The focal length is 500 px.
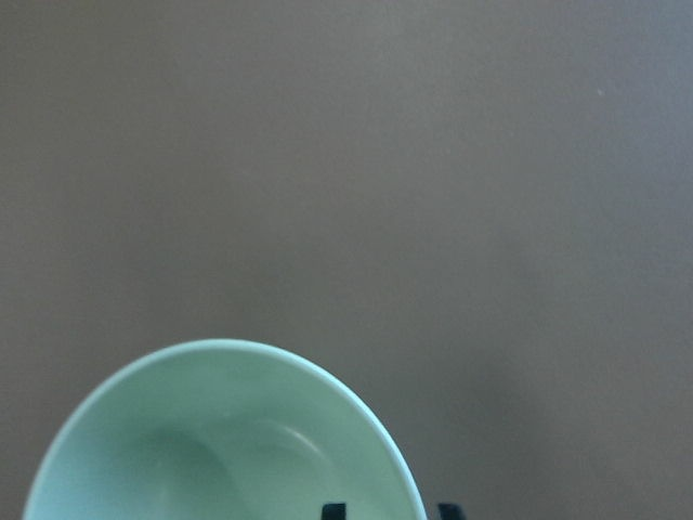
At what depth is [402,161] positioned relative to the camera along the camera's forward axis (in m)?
0.22

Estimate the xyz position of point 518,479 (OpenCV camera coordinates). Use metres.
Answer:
(0.066, 0.085, 0.193)

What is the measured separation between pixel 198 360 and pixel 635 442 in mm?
167

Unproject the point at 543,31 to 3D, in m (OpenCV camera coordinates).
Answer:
(0.088, -0.102, 0.225)

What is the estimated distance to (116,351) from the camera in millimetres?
231

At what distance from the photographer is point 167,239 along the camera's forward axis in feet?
0.78

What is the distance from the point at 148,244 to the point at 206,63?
0.10m

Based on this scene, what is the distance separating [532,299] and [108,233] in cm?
19.7

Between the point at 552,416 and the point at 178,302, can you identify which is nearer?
the point at 552,416

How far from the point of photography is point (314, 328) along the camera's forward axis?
0.22m

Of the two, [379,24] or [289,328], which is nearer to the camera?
[289,328]

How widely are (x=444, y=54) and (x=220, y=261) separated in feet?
0.46

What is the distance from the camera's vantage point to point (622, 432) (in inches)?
7.49

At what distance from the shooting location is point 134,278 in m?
0.23

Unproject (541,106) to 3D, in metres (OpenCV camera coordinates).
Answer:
(0.084, -0.066, 0.218)

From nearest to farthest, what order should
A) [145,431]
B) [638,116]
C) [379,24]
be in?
1. [145,431]
2. [638,116]
3. [379,24]

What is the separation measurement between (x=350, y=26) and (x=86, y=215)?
0.16 m

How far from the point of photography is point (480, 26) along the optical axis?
0.756 ft

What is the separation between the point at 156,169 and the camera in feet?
0.80

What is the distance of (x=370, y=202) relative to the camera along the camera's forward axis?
223 millimetres

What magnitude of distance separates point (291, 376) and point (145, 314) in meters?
0.08

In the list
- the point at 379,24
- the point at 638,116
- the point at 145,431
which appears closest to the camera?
the point at 145,431

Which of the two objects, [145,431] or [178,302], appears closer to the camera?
[145,431]
